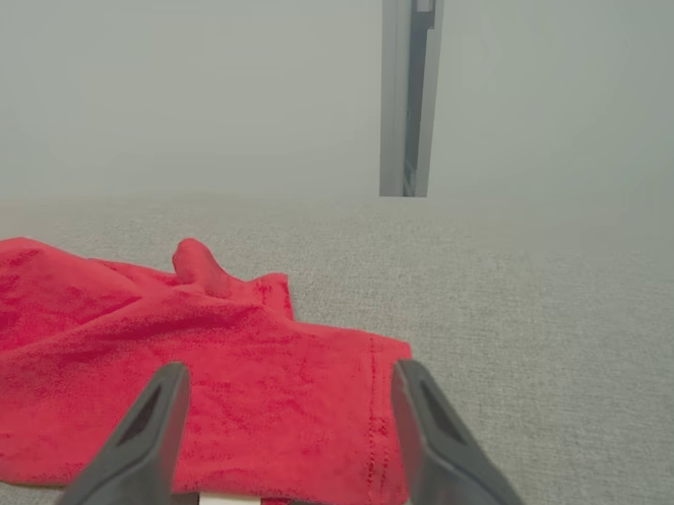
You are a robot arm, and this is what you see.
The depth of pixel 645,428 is 8 in.
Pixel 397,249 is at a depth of 14 in.
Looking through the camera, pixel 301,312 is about 11 in away.
